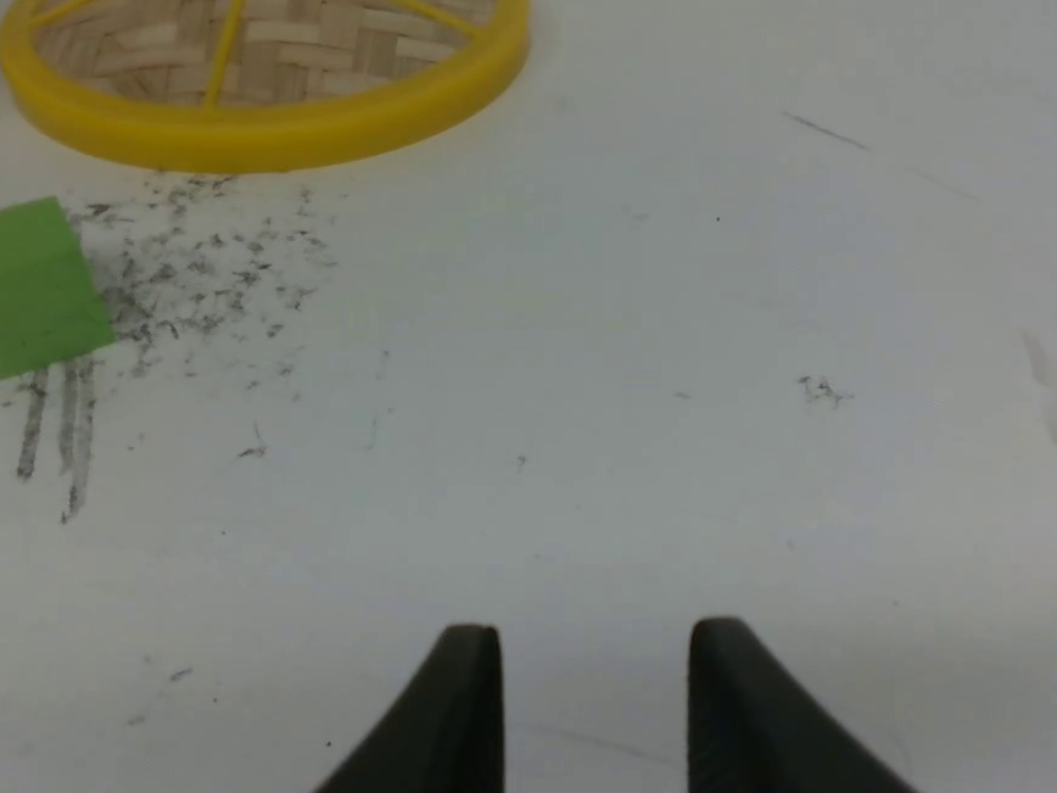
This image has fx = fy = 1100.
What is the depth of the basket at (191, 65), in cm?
44.6
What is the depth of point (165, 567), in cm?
27.9
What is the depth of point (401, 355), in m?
0.340
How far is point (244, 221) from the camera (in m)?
0.394
